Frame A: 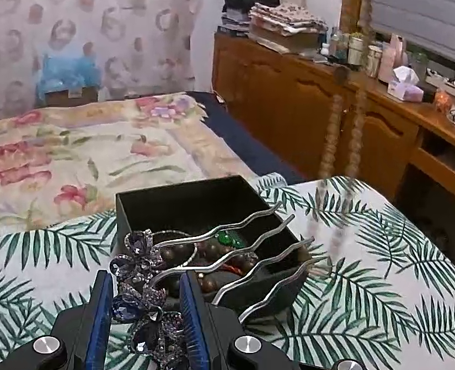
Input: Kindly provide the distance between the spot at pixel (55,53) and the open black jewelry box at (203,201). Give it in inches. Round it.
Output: 73 in
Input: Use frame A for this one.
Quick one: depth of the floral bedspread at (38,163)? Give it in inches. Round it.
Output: 36 in
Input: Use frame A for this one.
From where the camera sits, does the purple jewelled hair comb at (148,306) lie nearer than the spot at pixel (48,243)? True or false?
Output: true
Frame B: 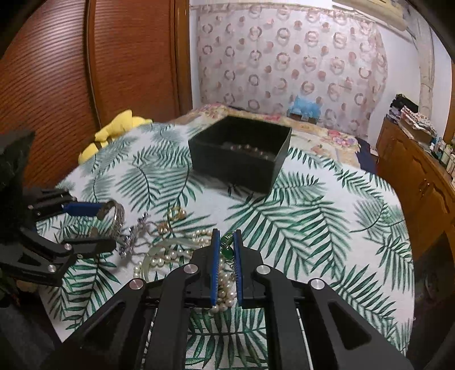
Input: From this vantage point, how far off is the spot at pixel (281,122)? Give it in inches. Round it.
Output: 48 in
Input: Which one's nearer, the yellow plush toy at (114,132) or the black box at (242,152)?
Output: the black box
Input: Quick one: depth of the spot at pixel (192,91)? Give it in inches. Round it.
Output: 84 in
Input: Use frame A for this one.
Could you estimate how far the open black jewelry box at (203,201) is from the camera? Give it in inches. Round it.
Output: 13 in
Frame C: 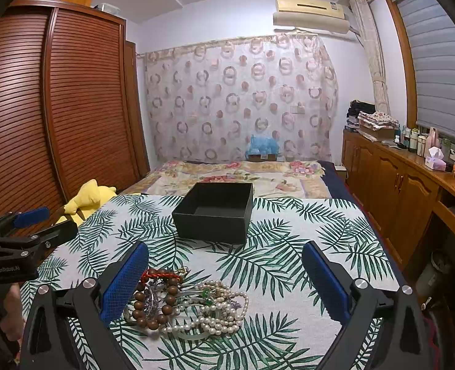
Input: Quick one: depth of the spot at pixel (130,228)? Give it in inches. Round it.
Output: 15 in
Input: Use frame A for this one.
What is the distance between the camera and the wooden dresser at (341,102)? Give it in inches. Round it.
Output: 56 in
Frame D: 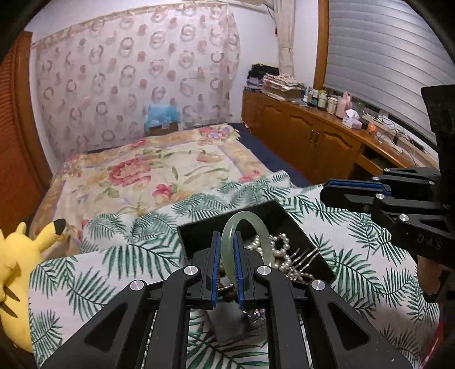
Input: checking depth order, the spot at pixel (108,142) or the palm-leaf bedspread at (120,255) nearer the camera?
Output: the palm-leaf bedspread at (120,255)
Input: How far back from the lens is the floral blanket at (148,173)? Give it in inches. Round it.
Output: 33 in
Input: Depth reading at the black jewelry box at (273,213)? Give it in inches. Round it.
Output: 9 in
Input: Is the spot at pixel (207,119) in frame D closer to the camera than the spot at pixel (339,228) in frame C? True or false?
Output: false
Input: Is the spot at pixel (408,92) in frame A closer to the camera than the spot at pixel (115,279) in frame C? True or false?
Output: false
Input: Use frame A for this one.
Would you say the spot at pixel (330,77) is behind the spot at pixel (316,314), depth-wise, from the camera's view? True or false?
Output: true
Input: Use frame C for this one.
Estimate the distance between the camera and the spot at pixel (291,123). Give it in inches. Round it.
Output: 78 in
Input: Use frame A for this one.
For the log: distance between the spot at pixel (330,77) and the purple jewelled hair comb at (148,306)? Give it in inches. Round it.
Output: 60 in
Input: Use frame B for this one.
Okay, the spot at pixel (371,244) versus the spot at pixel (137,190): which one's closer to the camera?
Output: the spot at pixel (371,244)
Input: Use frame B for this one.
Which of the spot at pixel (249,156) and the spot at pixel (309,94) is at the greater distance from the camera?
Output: the spot at pixel (309,94)
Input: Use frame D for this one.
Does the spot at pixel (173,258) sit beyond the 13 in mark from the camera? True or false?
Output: false
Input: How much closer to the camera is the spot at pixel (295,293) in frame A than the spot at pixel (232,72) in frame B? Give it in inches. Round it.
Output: 59 in
